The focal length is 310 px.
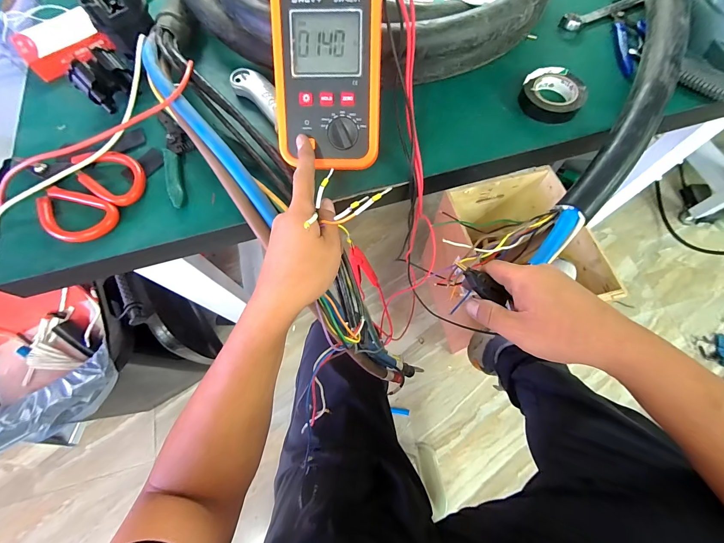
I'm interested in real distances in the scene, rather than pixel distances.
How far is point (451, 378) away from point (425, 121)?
90.7 cm

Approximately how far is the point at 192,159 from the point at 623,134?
1.643ft

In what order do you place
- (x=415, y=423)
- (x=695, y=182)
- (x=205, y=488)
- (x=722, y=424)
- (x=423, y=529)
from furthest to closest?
(x=695, y=182), (x=415, y=423), (x=423, y=529), (x=205, y=488), (x=722, y=424)

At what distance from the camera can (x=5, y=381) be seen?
0.680 metres

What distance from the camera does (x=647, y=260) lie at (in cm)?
124.5

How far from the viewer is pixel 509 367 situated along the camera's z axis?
525 mm

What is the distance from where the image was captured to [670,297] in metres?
1.183

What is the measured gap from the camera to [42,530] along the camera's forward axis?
3.309ft

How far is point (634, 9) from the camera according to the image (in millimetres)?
448

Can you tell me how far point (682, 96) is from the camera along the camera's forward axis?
405mm

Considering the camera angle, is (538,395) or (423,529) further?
(538,395)

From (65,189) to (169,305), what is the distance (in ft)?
1.265

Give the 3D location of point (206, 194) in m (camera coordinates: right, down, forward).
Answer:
(-0.179, -0.089, 0.357)

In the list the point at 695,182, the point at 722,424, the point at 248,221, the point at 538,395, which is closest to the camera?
the point at 722,424

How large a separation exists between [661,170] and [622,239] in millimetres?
621

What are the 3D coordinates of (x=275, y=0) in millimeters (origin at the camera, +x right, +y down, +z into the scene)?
(-77, -241, 275)

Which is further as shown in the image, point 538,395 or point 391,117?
point 538,395

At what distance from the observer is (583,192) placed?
0.349m

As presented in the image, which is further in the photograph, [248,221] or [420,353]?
[420,353]

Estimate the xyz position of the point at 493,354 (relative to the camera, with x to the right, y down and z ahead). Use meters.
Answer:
(0.252, 0.159, 0.595)

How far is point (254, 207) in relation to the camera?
0.334 metres

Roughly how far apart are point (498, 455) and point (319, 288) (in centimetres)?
103.1

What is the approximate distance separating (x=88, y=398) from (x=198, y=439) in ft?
1.831
